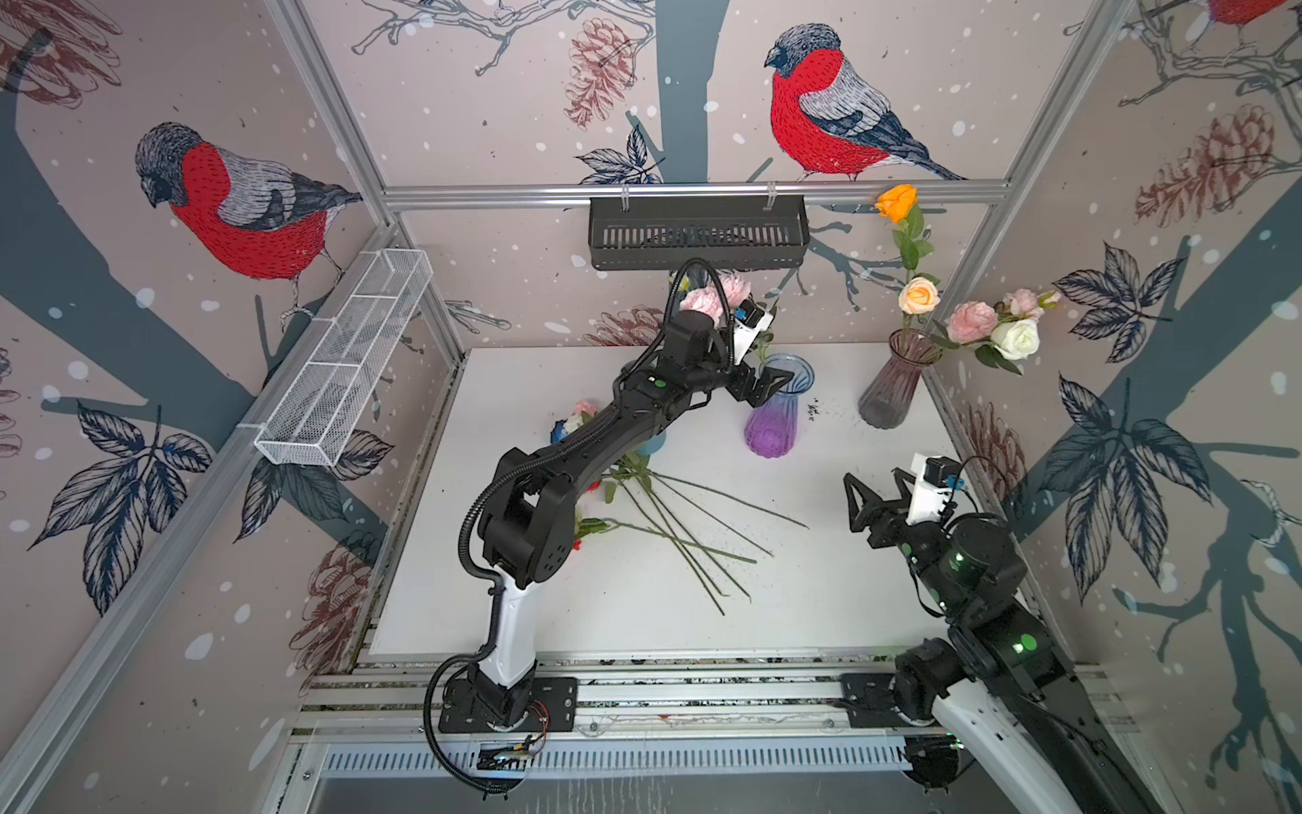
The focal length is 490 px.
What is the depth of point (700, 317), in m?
0.703
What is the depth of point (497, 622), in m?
0.580
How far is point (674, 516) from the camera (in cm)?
94.1
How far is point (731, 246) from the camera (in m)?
1.087
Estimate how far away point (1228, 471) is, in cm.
58.1
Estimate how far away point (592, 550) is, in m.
0.905
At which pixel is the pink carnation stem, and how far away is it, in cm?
(973, 321), 82.9 cm
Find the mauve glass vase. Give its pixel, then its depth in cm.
(884, 403), 106.2 cm
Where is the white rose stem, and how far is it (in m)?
(1012, 341), 0.668 m
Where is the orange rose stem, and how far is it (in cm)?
(897, 202), 90.5 cm
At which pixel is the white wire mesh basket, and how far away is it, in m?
(380, 292), 0.919 m
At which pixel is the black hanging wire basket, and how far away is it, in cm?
(657, 237), 109.7 cm
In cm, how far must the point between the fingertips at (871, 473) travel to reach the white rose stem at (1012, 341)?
25.8
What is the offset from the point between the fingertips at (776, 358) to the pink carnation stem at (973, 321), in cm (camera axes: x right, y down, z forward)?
33.1, -6.1, -0.3
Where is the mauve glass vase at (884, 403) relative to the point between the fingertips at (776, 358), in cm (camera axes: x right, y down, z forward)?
28.5, 8.1, 23.0
